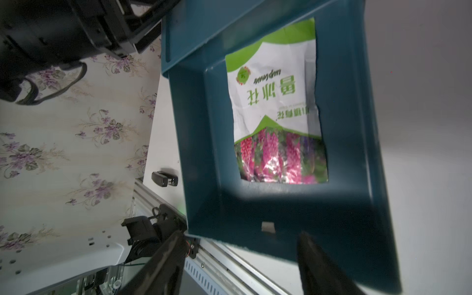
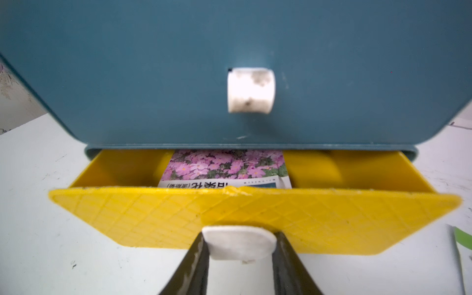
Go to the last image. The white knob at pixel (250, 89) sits 5 cm from the camera.
